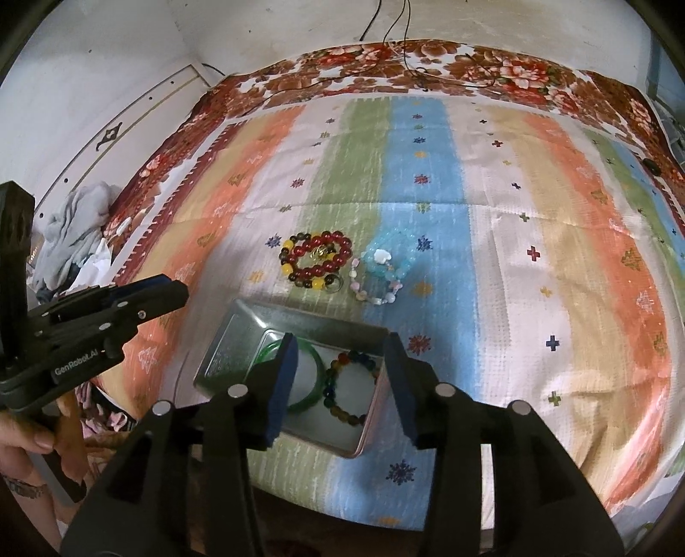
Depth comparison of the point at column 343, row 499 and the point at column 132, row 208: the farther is the point at column 132, row 208.
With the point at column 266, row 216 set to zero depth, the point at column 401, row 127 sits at 3 inches.
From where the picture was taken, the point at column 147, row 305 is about 5 inches away.
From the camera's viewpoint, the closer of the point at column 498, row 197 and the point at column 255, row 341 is the point at column 255, row 341.
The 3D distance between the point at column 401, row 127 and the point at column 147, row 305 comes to 20 inches.
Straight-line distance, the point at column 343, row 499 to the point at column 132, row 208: 30 inches.
